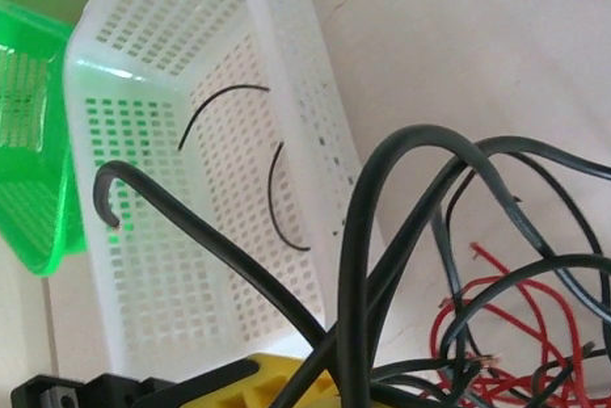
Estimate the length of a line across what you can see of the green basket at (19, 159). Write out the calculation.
Physical size ≈ 30.7 cm
Edge pixels: (13, 4), (29, 270)
Size in the image = √((29 - 13)² + (270 - 4)²) = 266 px
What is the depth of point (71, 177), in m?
0.49
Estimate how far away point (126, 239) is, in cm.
44.5
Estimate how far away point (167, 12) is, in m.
0.44
